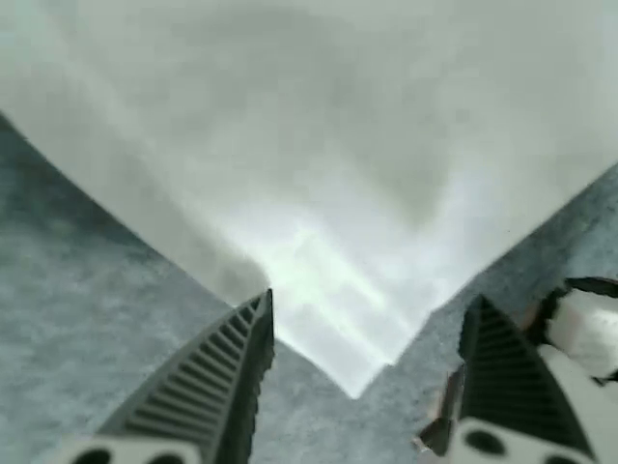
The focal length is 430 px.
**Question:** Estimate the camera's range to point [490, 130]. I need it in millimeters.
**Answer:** 131 mm

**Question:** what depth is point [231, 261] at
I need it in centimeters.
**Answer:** 12.4 cm

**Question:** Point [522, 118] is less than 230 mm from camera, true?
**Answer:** yep

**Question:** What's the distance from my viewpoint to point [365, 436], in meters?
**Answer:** 0.217 m

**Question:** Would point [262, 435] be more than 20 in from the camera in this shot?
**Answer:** nope

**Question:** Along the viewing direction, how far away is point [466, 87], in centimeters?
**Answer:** 11.9 cm

